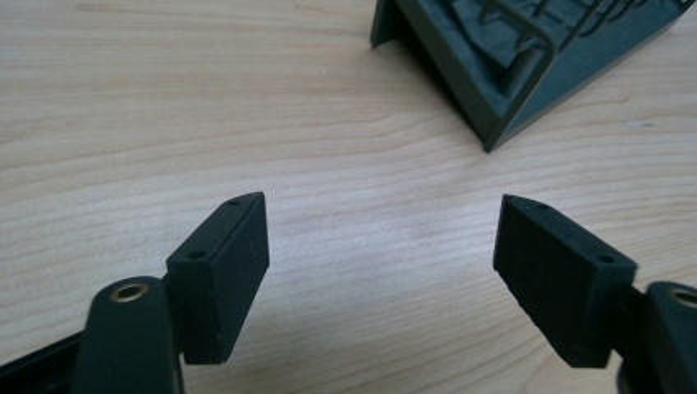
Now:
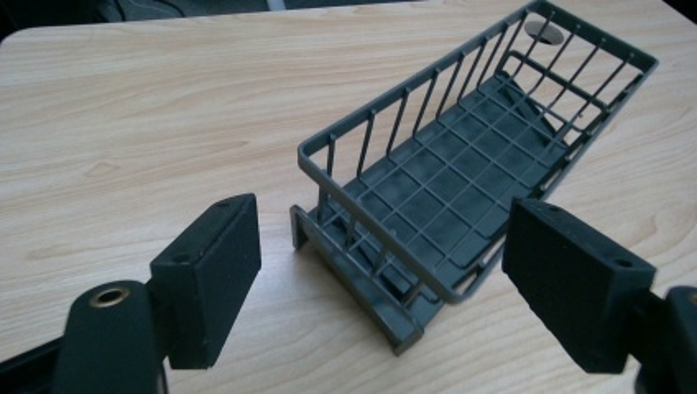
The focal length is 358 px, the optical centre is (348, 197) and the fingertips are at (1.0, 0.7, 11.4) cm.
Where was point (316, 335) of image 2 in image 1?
[394, 120]
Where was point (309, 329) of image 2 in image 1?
[386, 113]
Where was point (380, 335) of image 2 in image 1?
[468, 132]
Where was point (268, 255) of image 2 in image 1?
[336, 48]
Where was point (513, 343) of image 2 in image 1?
[622, 166]
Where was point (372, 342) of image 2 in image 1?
[459, 137]
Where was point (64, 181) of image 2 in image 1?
out of view
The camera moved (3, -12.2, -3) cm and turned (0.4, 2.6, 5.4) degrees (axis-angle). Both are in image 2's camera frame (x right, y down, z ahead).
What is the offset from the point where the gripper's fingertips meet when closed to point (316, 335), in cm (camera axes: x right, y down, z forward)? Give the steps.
Same point in image 1: (394, 120)
Lens distortion: small
Corrected for the turn = (394, 120) rotated by (-0.4, -2.6, -5.4) degrees = (370, 120)
Disparity in y = 120 − 335 = -215 px
Pixels from centre = 120 − 197 = -77 px
Depth = (focal length × move down − pixels from centre × move ahead) ÷ disparity = (358 × (-12.2) − (-77) × (-3)) ÷ (-215) = (-4367.6 − 231) ÷ (-215) = -4598.6 ÷ (-215) = 21.4 cm
Right of the camera = (x − centre x) × depth ÷ focal length = (316 − 348) × 21.4 ÷ 358 = -1.9 cm
Down from the camera = (y − centre y) × depth ÷ focal length = (335 − 197) × 21.4 ÷ 358 = 8.2 cm
From the fingertips = (right, down, depth) − fingertips = (-1.9, 8.2, 21.4) − (1.0, 0.7, 11.4) = (-2.9, 7.5, 10.0) cm
Between the fingers? no
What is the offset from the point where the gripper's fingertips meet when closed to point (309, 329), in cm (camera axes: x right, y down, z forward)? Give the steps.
Same point in image 1: (386, 113)
Lens distortion: small
Corrected for the turn = (386, 113) rotated by (-0.4, -2.6, -5.4) degrees = (362, 113)
Disparity in y = 113 − 329 = -216 px
Pixels from centre = 113 − 197 = -84 px
Depth = (focal length × move down − pixels from centre × move ahead) ÷ disparity = (358 × (-12.2) − (-84) × (-3)) ÷ (-216) = (-4367.6 − 252) ÷ (-216) = -4619.6 ÷ (-216) = 21.4 cm
Right of the camera = (x − centre x) × depth ÷ focal length = (309 − 348) × 21.4 ÷ 358 = -2.3 cm
Down from the camera = (y − centre y) × depth ÷ focal length = (329 − 197) × 21.4 ÷ 358 = 7.9 cm
From the fingertips = (right, down, depth) − fingertips = (-2.3, 7.9, 21.4) − (1.0, 0.7, 11.4) = (-3.3, 7.2, 10.0) cm
Between the fingers? no
